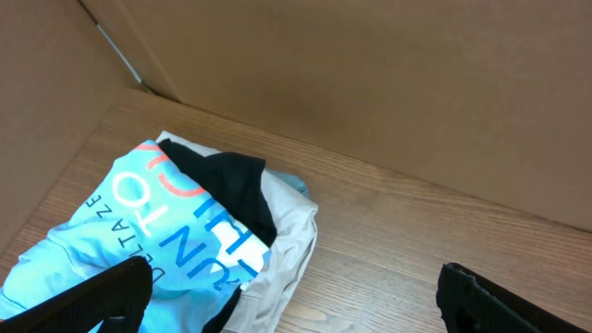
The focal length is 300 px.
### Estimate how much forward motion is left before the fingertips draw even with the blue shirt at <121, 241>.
5.9in

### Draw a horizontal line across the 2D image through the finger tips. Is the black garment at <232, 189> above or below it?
above

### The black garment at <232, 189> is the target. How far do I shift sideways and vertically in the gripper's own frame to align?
left 3.2in; down 4.8in

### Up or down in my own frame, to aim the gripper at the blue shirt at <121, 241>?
down

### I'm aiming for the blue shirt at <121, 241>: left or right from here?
left

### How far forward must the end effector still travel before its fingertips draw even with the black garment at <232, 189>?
10.3in

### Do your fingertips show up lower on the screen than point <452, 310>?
no

